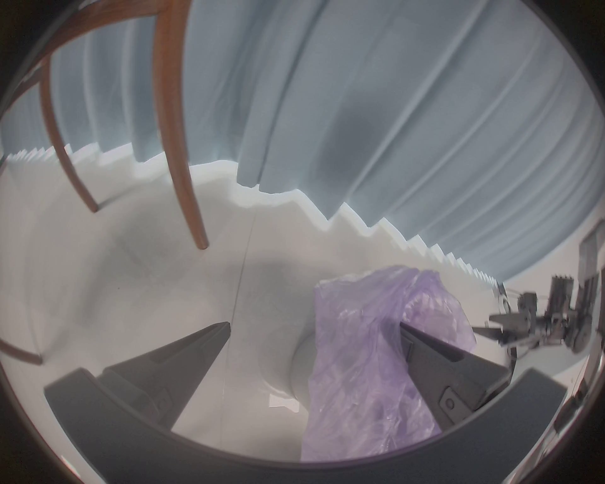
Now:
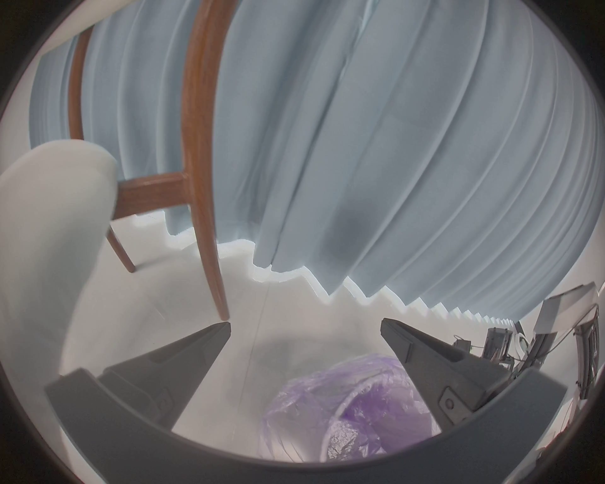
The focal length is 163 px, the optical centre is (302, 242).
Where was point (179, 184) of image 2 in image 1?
moved
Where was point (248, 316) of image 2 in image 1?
[232, 243]
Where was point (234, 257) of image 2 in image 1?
[213, 182]
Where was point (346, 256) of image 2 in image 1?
[350, 168]
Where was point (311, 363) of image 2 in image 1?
[311, 296]
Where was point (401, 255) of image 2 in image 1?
[409, 175]
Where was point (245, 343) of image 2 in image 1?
[231, 275]
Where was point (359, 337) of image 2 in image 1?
[361, 268]
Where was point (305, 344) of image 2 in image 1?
[303, 275]
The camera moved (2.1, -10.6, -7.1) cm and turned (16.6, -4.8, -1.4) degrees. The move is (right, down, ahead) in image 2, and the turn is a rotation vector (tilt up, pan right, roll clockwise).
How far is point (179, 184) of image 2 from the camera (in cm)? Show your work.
In image 1: it moved, so can't triangulate
Estimated depth ≈ 11.6 cm
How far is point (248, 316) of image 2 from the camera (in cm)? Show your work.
In image 1: (232, 243)
Lens distortion: too large to triangulate
Estimated depth ≈ 42.9 cm
